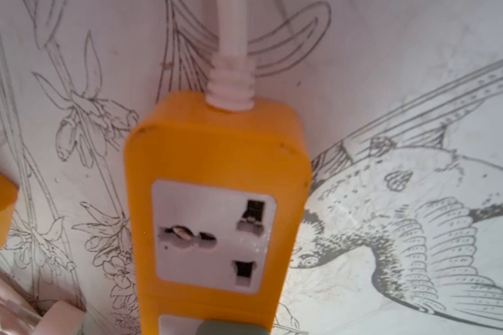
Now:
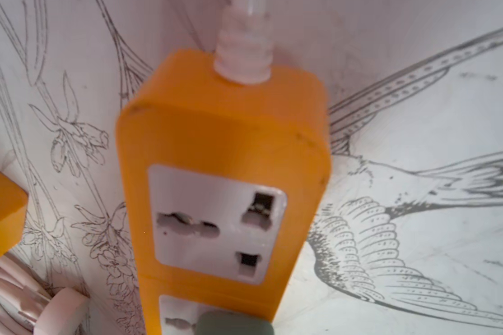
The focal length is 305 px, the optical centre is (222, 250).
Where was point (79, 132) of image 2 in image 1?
[99, 111]
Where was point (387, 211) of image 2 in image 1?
[471, 213]
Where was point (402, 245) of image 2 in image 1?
[480, 251]
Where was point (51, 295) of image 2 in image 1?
[38, 310]
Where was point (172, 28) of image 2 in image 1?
out of view
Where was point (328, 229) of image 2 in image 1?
[397, 233]
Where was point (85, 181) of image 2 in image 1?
[99, 173]
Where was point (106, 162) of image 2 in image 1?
hidden
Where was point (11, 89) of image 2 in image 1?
[10, 51]
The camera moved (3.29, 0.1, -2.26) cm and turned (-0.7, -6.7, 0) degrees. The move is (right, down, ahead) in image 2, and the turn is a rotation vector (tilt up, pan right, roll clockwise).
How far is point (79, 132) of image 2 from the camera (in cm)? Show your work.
Match in image 1: (99, 111)
Lens distortion: small, but non-square pixels can throw off triangulation
Depth by eye: about 13.7 cm
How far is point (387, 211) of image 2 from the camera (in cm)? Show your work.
Match in image 1: (471, 213)
Lens distortion: small
Corrected for the turn = (471, 213) rotated by (0.7, 6.7, 0) degrees = (538, 205)
Shift in x = 538 - 387 = 151 px
Pixels from centre = 538 - 222 = 316 px
Depth = (focal length * move right - pixels from centre * move ahead) / shift = (305 * 3.29 - 316 * (-2.26)) / 151 = (1003.45 - (-714.16)) / 151 = 1717.61 / 151 = 11.4 cm
